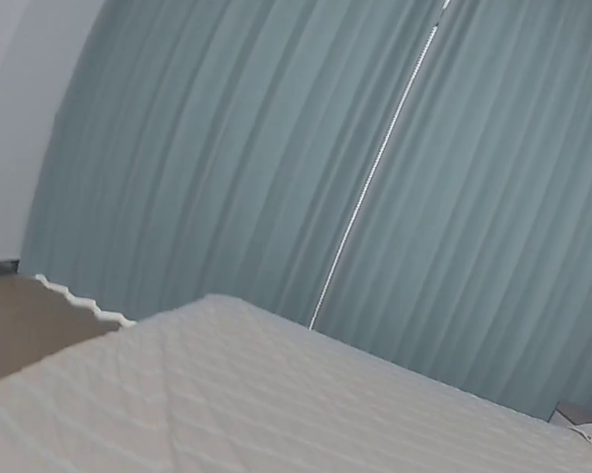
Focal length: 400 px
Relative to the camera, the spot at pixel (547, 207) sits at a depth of 64 in.
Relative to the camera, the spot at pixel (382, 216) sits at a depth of 69 in.
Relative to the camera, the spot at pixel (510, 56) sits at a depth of 65 in.
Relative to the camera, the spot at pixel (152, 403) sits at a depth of 24 in.
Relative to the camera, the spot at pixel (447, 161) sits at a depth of 67 in.
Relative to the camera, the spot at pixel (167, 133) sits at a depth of 75 in.
